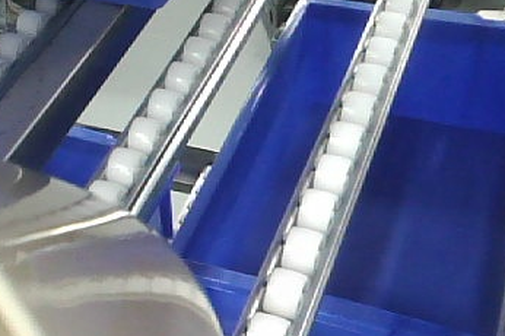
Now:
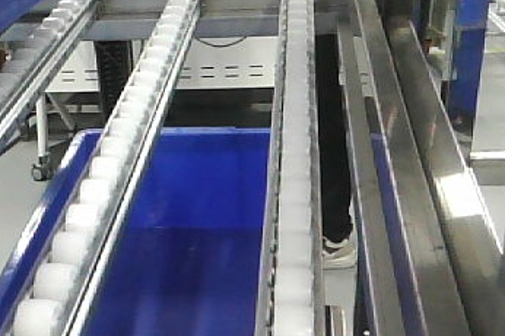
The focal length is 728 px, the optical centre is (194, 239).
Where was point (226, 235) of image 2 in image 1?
[443, 133]
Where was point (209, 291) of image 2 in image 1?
[414, 199]
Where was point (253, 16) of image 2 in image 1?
out of view
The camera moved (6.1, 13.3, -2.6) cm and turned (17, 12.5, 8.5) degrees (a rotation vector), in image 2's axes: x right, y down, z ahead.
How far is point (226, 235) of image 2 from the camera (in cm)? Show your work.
In image 1: (443, 133)
Lens distortion: small
Corrected for the turn = (443, 133) rotated by (-17, -12.5, -8.5) degrees = (273, 328)
Disparity in y = 328 − 235 = 93 px
Pixels from centre = 328 − 239 = 89 px
Depth = (focal length × move down − pixels from centre × move ahead) / disparity = (728 × 13.3 − 89 × (-2.6)) / 93 = (9682.4 − (-231.4)) / 93 = 9913.8 / 93 = 106.6 cm
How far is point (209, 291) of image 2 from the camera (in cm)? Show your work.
In image 1: (414, 199)
Lens distortion: small
Corrected for the turn = (414, 199) rotated by (-17, -12.5, -8.5) degrees = (259, 395)
Disparity in y = 395 − 291 = 104 px
Pixels from centre = 395 − 239 = 156 px
Depth = (focal length × move down − pixels from centre × move ahead) / disparity = (728 × 13.3 − 156 × (-2.6)) / 104 = (9682.4 − (-405.6)) / 104 = 10088 / 104 = 97.0 cm
